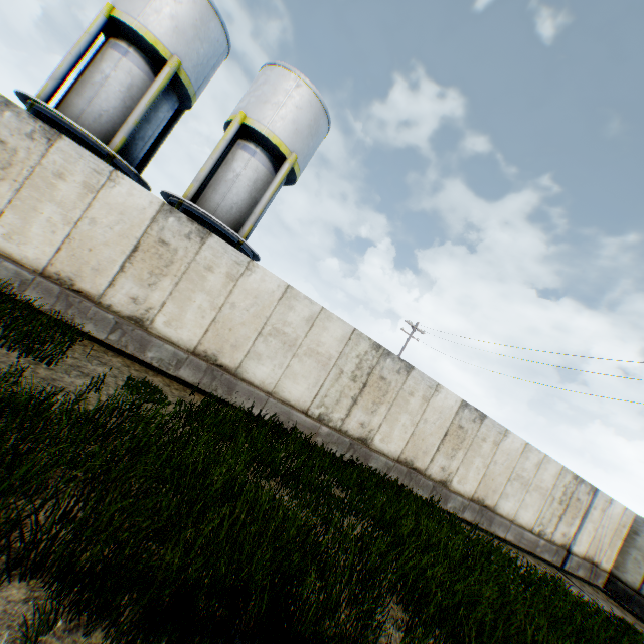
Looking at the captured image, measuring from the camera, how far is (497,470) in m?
12.0

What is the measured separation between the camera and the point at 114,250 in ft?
25.2

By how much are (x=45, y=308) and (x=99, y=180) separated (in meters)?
3.18

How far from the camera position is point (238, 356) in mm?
8789

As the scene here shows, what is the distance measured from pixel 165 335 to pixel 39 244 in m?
3.30

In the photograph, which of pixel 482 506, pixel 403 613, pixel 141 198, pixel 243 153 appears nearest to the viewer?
pixel 403 613

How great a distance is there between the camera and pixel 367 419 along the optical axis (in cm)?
1017

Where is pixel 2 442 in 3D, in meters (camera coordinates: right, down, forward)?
(-2.99, 1.13, 3.02)

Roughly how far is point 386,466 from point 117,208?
34.6ft

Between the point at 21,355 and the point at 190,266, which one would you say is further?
the point at 190,266

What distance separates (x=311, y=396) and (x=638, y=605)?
16918 millimetres

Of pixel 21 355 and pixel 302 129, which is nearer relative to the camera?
pixel 21 355

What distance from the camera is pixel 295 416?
9383mm

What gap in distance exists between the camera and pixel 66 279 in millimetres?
7449

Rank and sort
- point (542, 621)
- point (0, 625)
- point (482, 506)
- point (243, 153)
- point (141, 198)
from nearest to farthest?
1. point (0, 625)
2. point (542, 621)
3. point (141, 198)
4. point (482, 506)
5. point (243, 153)

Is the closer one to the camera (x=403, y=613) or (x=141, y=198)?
(x=403, y=613)

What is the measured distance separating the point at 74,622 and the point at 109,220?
25.3ft

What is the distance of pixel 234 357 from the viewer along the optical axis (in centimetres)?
876

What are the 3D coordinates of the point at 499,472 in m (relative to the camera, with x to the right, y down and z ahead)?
(6.67, 5.65, 12.09)

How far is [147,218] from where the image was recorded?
785 centimetres

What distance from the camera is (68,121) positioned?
11.6 metres

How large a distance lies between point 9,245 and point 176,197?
731cm

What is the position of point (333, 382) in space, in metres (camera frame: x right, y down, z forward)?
(0.35, 1.84, 9.71)
